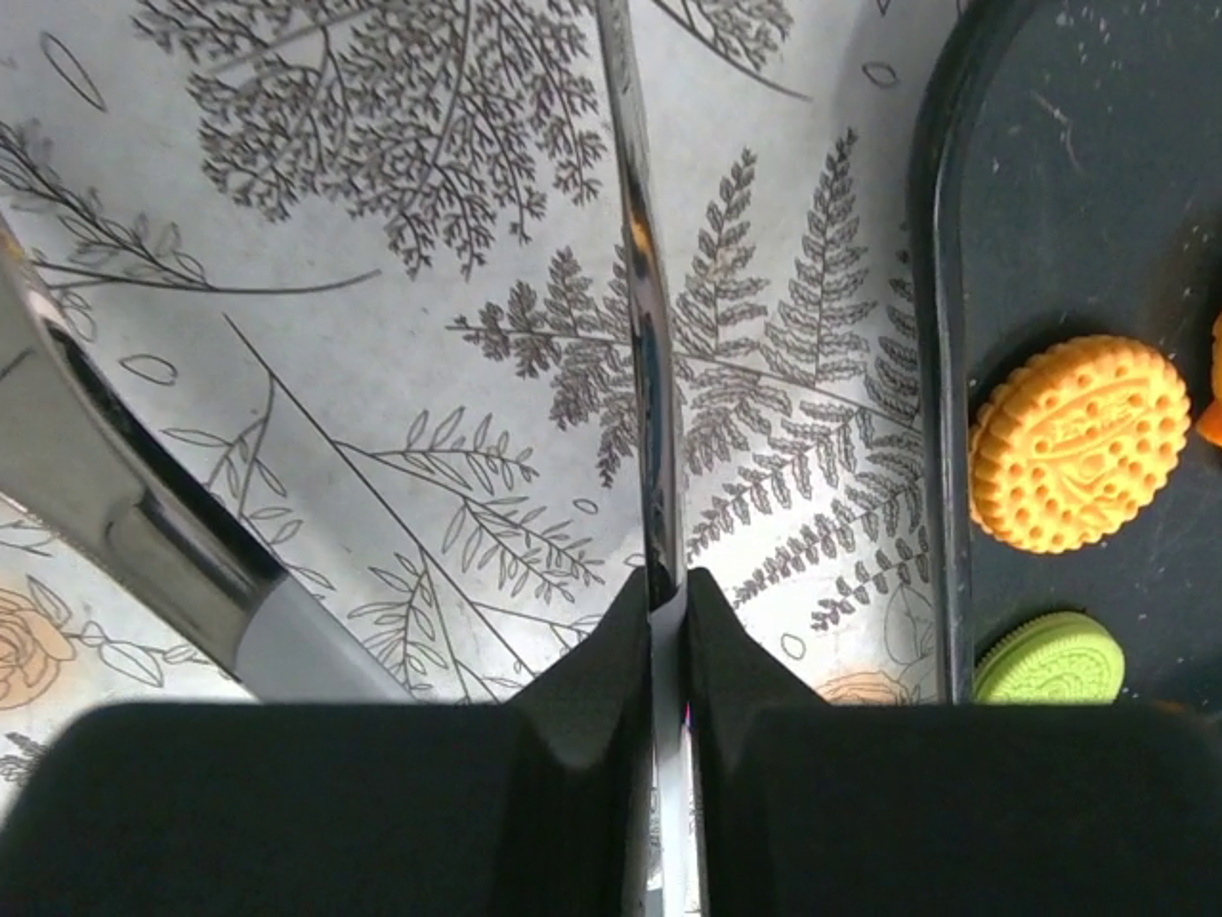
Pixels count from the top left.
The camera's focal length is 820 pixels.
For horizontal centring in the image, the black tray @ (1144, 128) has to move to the left.
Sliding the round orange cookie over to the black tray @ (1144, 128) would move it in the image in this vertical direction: up.
